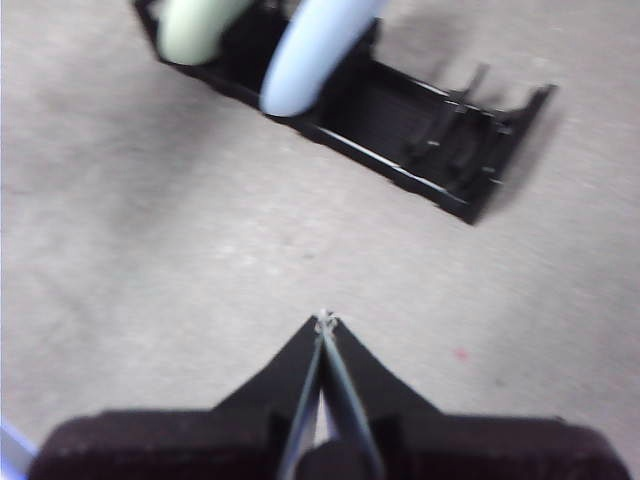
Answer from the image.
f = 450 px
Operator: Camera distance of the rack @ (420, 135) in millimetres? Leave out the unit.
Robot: 457
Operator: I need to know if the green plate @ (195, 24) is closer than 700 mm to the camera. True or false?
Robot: true
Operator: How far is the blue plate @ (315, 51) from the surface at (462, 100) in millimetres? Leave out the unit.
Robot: 165
